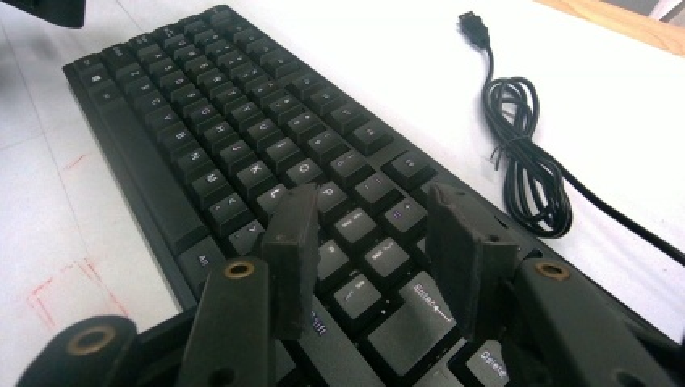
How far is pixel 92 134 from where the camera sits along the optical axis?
0.217m

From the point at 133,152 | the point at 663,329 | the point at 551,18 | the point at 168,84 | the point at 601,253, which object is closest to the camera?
the point at 663,329

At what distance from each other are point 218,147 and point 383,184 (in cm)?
8.8

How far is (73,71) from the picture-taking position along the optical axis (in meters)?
0.234

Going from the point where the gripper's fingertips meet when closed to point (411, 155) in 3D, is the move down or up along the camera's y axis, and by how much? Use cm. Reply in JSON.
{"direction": "up", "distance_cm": 2.4}

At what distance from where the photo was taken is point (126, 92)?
0.701 ft

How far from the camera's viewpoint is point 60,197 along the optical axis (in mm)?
187

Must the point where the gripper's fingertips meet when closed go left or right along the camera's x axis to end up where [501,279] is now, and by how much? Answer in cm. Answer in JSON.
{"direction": "right", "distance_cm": 2.4}

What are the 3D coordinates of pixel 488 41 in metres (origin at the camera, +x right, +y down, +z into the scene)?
(0.110, -0.114, 0.262)

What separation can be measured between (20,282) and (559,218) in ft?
0.788

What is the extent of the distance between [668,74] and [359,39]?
0.731 ft

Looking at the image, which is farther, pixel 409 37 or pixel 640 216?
pixel 409 37

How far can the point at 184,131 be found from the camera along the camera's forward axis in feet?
0.614

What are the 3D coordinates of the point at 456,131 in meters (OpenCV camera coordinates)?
(0.069, -0.037, 0.212)

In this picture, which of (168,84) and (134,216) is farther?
(168,84)

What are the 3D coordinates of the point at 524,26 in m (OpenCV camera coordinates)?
(0.151, -0.138, 0.290)

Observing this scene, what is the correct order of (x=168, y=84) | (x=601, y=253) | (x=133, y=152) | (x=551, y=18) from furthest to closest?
(x=551, y=18) > (x=168, y=84) > (x=133, y=152) > (x=601, y=253)

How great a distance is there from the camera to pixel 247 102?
0.201 metres

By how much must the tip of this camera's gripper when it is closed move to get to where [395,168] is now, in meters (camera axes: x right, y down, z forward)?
(0.016, -0.018, 0.051)

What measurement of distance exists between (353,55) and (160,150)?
0.153 meters

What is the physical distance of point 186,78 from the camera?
0.711 feet

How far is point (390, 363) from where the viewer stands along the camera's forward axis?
0.115 meters

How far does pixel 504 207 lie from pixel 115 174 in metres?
0.200

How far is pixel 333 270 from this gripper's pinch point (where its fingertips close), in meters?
0.034

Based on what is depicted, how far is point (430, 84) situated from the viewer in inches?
9.48

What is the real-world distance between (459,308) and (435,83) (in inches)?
7.65
